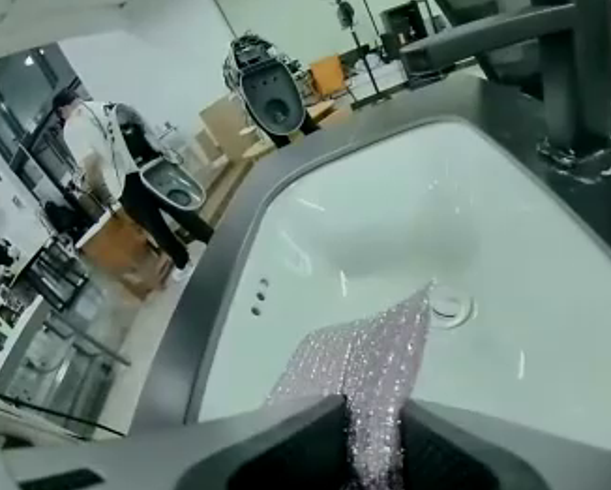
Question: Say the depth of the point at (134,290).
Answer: Around 2.753 m.

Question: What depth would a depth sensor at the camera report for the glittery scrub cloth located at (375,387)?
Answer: The depth is 0.090 m.

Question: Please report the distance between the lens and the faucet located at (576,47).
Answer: 0.108 m.

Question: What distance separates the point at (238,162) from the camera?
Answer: It's roughly 4.087 m from the lens.

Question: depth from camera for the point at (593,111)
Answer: Close to 0.126 m.

